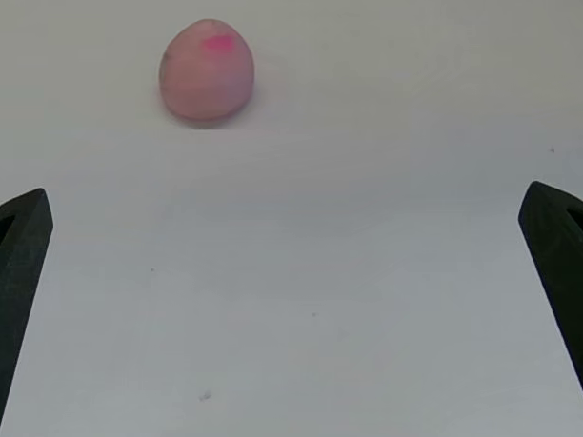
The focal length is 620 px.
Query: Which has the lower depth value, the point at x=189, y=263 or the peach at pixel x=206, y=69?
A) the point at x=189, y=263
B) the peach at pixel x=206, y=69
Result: A
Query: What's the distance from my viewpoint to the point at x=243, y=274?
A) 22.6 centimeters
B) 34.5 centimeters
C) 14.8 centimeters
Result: B
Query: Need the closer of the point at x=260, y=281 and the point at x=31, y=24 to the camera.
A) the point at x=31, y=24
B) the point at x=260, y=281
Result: B
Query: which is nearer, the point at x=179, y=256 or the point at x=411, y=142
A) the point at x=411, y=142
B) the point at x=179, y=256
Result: B
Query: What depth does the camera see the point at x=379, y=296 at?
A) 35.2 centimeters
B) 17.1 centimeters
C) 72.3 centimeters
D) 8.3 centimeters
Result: A
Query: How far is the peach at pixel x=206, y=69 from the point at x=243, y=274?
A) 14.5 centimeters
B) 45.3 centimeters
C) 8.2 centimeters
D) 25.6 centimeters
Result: A
